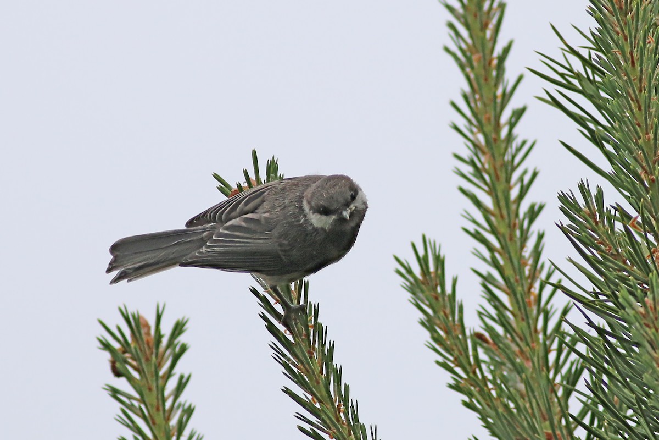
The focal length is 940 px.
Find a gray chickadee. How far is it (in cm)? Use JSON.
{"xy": [256, 232], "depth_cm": 42.3}
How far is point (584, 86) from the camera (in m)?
0.242
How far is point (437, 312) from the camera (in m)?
0.247
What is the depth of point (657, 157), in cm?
23.1
